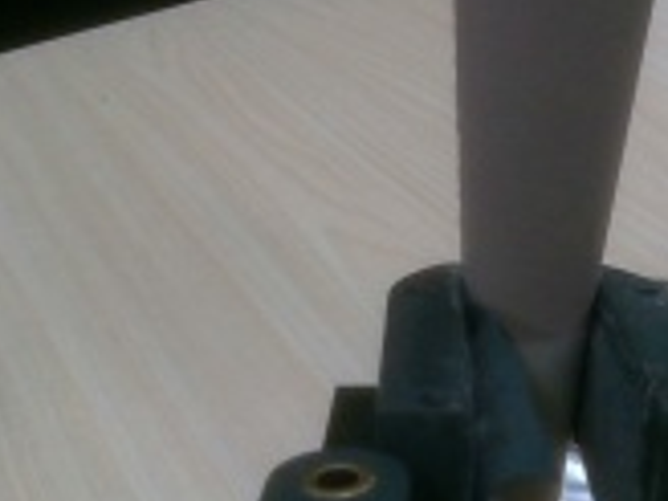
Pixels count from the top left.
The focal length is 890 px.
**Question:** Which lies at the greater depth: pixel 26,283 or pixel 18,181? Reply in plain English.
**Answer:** Pixel 18,181 is deeper.

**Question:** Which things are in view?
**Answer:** Gripper fingers, a long grey tapered object, a pale wood-grain surface

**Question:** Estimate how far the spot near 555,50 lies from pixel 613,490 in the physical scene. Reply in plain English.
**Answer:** About 4.2 cm.

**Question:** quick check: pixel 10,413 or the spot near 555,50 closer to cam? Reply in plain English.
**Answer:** That's the spot near 555,50.

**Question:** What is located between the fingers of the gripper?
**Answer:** A long, smooth, grey object that tapers towards its lower end is between the fingers.

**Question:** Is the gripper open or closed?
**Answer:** The gripper is closed around an object.

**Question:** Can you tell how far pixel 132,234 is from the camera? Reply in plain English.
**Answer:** That's 43.7 cm.

